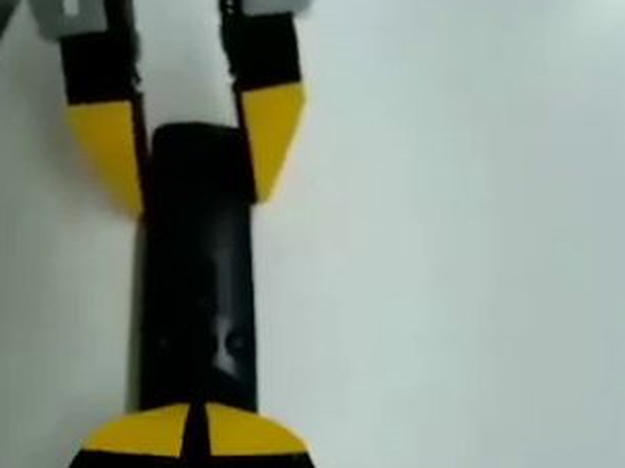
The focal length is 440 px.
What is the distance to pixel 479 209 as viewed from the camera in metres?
0.20

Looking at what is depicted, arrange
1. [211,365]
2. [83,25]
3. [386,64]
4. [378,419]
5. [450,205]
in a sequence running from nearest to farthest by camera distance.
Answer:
[83,25], [211,365], [378,419], [450,205], [386,64]

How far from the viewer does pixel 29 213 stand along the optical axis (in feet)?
0.47

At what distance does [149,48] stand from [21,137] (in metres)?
0.08

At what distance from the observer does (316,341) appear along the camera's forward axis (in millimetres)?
160

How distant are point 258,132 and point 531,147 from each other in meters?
0.18

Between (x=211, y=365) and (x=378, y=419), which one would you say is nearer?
(x=211, y=365)

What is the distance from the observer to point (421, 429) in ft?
0.52

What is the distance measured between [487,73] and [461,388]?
0.19 m

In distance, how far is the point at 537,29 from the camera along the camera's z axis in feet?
0.98

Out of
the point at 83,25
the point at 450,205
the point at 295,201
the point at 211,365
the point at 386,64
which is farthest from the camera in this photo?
the point at 386,64

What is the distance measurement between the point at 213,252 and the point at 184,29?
12.6 cm

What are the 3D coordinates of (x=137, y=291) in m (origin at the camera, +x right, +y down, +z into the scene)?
(-0.062, 0.022, 0.147)

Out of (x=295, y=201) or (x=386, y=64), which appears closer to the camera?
(x=295, y=201)

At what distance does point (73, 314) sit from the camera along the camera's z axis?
0.14 meters

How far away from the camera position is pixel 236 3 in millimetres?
118

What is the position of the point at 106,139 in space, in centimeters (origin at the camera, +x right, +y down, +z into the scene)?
(-6.7, -3.1, 12.9)

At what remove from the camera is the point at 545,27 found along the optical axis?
0.999ft

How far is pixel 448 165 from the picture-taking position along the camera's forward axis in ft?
0.69

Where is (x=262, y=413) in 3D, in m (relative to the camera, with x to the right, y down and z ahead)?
(-0.014, 0.063, 0.145)

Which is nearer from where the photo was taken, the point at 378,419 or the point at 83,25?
the point at 83,25

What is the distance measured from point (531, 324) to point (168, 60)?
217 millimetres
